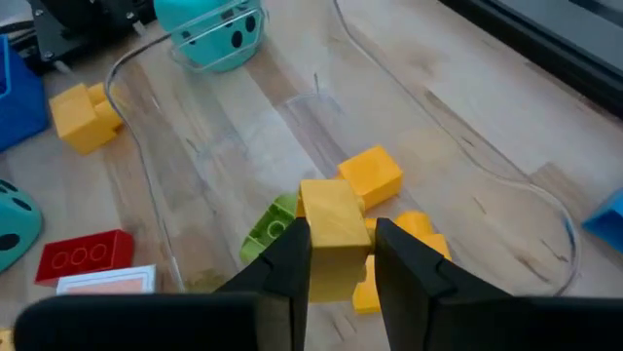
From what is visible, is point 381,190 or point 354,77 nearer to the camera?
point 381,190

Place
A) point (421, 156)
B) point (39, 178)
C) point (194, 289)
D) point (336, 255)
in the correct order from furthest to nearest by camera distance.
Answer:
1. point (39, 178)
2. point (421, 156)
3. point (194, 289)
4. point (336, 255)

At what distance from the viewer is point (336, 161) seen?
0.279 meters

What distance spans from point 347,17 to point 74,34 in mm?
340

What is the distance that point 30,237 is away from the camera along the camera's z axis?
27.9 centimetres

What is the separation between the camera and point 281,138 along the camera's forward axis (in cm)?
29.9

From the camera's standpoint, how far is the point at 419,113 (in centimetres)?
29.0

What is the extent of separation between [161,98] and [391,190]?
272 mm

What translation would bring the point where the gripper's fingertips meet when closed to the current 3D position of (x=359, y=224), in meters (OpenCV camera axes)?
(0.005, -0.003, -0.007)

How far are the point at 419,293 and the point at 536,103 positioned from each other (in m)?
0.287

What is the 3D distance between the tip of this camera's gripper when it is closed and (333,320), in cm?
13.7

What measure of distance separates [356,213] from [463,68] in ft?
0.876

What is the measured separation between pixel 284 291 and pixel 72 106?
364mm

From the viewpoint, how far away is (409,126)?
0.285m

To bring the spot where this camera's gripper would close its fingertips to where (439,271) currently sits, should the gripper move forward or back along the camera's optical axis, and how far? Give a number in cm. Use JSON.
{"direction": "back", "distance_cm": 4.1}

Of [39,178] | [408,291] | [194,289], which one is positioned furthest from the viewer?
[39,178]

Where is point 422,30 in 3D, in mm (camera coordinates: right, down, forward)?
(120, -156, 340)

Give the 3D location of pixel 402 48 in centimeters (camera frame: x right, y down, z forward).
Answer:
(9.5, -13.4, 33.2)

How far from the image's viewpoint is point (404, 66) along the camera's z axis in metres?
0.319

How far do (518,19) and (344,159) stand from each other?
22.0 cm

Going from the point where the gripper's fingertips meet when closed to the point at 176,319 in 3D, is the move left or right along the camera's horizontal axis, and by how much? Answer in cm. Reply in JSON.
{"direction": "left", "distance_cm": 2.6}

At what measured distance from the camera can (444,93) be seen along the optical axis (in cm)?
29.6

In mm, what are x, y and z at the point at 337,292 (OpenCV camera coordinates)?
(9, 41, 112)

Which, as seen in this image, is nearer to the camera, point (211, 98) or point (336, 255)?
point (336, 255)

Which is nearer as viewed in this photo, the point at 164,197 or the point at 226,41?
the point at 164,197

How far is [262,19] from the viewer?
34.7 centimetres

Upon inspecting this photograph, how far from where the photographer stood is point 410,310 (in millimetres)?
72
